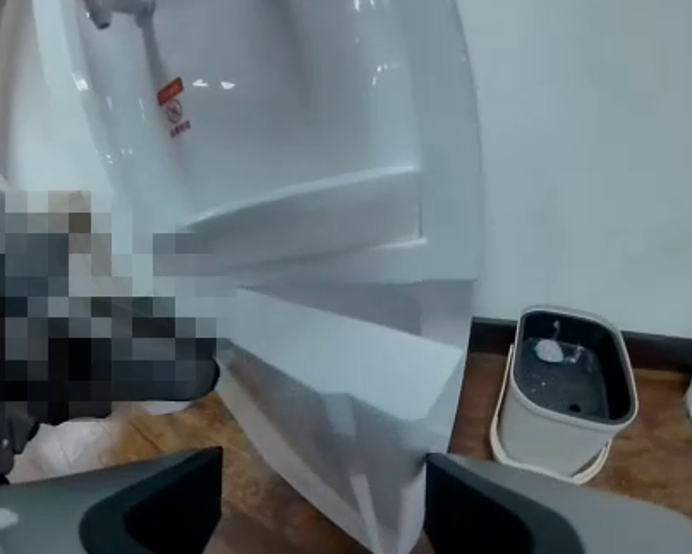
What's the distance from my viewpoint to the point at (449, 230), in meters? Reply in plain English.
The point at (449, 230) sits 0.118m from the camera.
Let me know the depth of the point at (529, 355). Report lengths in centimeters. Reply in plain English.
The depth of the point at (529, 355) is 36.5cm.
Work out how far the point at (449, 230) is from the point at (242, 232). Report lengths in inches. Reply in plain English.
The 3D distance between the point at (449, 230) and the point at (242, 232) comes to 4.1in.
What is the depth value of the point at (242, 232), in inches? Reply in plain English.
The camera sees the point at (242, 232) at a depth of 5.3in.
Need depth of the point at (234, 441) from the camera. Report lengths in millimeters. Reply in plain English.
In this image, the depth of the point at (234, 441) is roughly 434mm.
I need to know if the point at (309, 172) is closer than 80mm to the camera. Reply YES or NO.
NO
